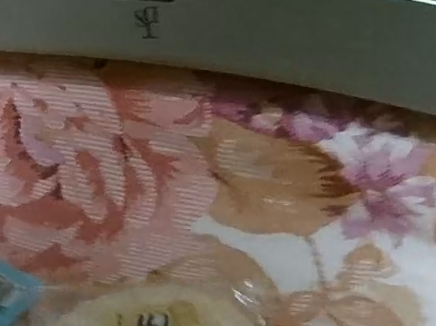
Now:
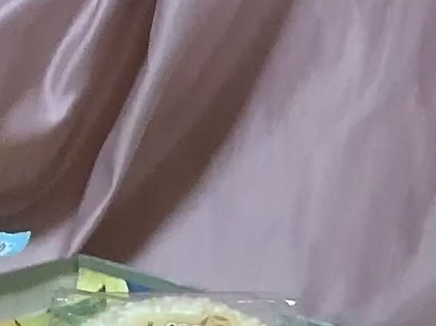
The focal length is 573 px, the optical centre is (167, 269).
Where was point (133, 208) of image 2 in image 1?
out of view
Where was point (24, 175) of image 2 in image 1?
out of view
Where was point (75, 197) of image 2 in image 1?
out of view
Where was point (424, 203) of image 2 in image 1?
out of view
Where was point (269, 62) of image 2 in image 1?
out of view
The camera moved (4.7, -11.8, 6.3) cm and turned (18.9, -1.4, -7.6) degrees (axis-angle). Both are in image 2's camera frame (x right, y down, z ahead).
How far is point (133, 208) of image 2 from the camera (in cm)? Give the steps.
Same point in image 1: out of view, so can't triangulate
Estimated depth ~ 44.5 cm
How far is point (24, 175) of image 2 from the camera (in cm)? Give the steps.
Same point in image 1: out of view, so can't triangulate
Estimated depth ~ 40.0 cm
